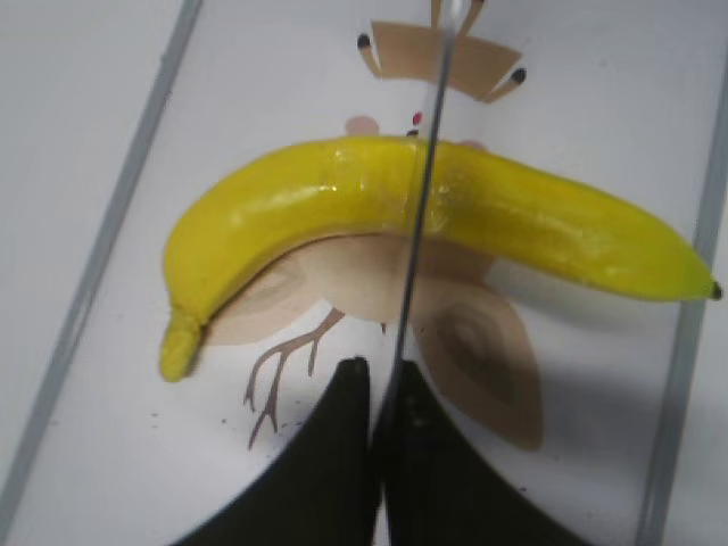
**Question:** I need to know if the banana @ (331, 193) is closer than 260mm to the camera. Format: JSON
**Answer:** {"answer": true}

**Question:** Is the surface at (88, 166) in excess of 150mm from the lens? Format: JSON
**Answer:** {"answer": true}

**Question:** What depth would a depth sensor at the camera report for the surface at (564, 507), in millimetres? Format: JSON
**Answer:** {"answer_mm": 189}

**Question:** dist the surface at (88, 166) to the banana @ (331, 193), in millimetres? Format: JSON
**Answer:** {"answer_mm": 107}

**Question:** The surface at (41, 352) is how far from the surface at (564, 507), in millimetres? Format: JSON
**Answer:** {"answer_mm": 196}

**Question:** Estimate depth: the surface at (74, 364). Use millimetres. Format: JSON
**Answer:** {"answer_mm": 210}

